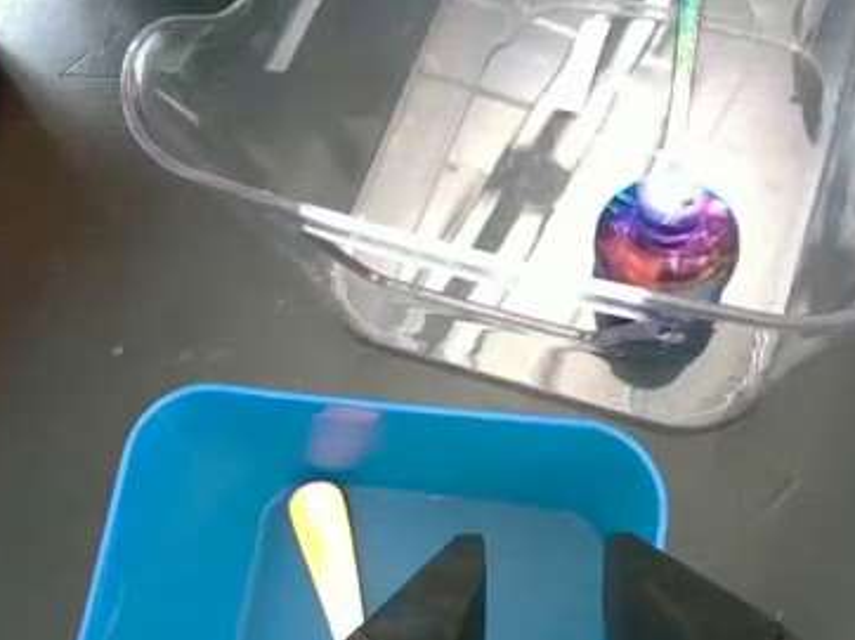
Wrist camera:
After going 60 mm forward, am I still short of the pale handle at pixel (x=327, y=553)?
yep
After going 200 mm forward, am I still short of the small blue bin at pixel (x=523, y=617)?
nope
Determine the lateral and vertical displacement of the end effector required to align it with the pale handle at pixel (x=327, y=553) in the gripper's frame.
Shift 55 mm left and 62 mm down.
